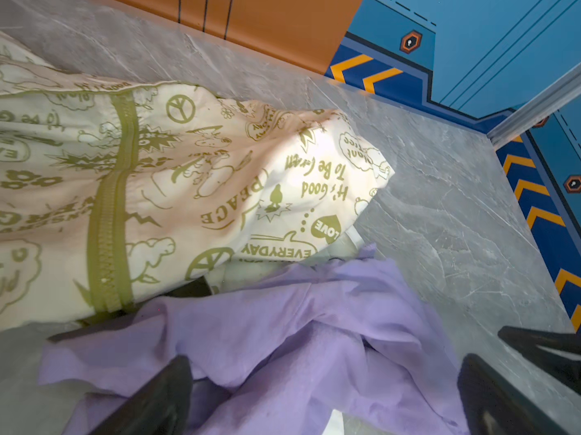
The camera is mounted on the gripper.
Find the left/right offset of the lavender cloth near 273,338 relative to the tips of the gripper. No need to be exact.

Left: 4 centimetres.

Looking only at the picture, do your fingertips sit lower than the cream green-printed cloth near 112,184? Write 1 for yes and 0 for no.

1.

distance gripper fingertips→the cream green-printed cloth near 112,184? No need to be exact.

18 centimetres.

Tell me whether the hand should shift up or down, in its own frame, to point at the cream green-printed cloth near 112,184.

Up.

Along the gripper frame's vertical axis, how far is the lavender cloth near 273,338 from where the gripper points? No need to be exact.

Down: 7 centimetres.

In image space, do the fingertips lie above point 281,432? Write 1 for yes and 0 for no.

1.

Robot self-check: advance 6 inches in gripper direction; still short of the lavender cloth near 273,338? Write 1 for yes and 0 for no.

0

